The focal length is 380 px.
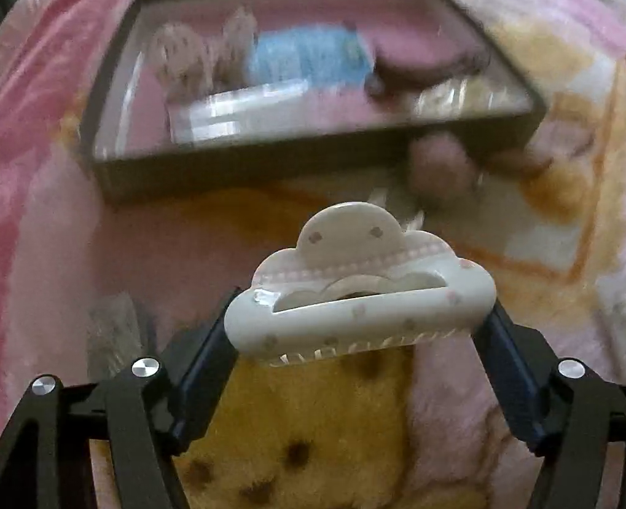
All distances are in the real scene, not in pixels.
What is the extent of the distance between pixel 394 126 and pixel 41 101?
0.298 meters

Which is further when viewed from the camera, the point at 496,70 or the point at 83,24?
the point at 83,24

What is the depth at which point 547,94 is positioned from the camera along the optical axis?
0.280 metres

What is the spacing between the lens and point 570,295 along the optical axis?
17.9 cm

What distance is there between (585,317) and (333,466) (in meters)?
0.156

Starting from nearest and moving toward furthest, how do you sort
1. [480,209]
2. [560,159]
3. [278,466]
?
[278,466] < [480,209] < [560,159]

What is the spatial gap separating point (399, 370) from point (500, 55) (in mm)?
252

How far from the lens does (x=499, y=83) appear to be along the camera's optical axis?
0.250m

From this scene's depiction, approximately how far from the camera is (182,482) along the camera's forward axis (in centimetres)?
13.4

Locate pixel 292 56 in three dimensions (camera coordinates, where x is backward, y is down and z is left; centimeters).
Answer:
(-26.9, -15.4, 1.9)

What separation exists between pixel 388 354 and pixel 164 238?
0.129 meters

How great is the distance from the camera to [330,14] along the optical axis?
308 millimetres

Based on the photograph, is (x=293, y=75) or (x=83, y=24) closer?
(x=293, y=75)

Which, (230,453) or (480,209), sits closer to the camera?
(230,453)

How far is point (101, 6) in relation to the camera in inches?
12.59

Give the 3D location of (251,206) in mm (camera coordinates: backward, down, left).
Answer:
(-207, -26, 34)

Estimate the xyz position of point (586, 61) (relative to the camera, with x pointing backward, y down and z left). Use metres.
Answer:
(-0.321, -0.223, -0.327)

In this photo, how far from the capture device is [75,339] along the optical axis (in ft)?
0.539

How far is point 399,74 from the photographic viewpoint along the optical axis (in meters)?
0.241

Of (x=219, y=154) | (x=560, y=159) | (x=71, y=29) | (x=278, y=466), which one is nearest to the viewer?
(x=278, y=466)

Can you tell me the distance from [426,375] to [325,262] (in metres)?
0.085

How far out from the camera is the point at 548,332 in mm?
168

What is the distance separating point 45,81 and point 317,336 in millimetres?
348
